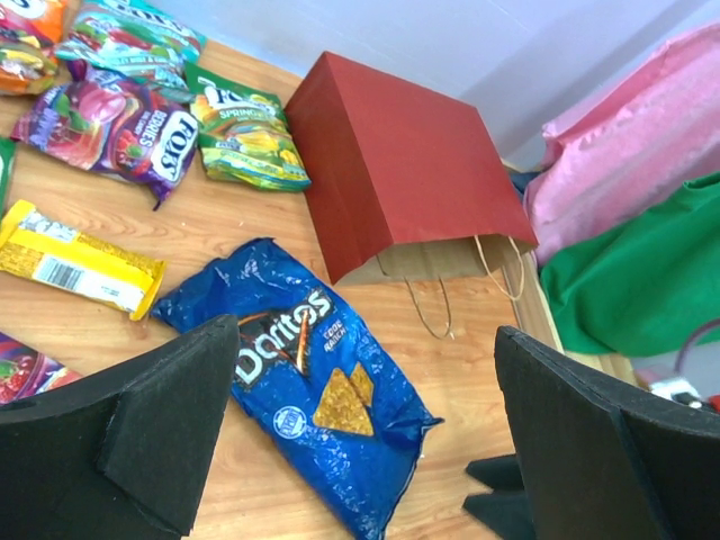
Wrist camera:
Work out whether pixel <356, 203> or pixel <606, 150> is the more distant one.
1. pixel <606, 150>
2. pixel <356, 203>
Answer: 1.
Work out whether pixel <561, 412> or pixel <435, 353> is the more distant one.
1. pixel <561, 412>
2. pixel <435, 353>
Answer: 2.
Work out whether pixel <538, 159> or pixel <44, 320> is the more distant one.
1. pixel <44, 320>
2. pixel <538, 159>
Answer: 2.
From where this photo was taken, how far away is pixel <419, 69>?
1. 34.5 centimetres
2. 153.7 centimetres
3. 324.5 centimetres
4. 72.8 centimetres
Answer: 4.
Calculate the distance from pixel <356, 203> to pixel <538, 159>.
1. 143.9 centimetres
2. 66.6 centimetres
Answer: 2.
